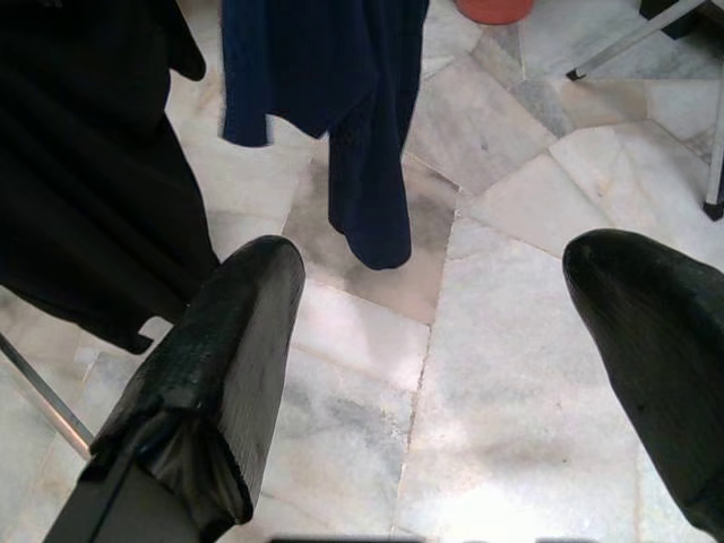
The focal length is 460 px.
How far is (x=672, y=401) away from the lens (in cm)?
7.0

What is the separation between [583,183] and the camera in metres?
0.874

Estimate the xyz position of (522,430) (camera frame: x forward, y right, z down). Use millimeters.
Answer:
(675, 240, 246)

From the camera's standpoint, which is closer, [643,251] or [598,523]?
[643,251]

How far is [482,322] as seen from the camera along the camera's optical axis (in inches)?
29.86

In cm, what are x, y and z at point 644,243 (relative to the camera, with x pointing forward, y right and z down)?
(8.4, 5.3, -0.4)

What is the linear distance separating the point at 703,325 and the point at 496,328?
717 mm

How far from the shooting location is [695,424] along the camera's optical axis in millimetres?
66

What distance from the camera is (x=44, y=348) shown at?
2.650 feet

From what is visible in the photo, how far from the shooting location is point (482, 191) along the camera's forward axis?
880 millimetres

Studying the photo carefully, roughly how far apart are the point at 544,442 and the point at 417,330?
0.827 ft

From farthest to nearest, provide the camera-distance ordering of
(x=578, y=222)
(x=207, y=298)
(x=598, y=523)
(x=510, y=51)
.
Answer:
(x=510, y=51), (x=578, y=222), (x=598, y=523), (x=207, y=298)

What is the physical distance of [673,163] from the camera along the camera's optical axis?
879 mm

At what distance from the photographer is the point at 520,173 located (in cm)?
89.4

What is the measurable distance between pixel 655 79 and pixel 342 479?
1.033 m

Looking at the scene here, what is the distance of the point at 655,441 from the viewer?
0.248 ft

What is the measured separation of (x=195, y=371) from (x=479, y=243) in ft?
2.651

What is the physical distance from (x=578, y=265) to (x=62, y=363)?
36.18 inches

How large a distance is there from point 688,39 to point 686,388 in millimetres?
1286

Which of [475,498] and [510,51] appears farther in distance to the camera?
[510,51]

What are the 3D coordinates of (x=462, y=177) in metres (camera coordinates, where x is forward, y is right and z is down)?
(0.899, 0.199, -0.179)

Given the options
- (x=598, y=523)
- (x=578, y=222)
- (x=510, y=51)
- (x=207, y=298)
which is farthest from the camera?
(x=510, y=51)

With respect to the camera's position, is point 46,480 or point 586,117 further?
point 586,117
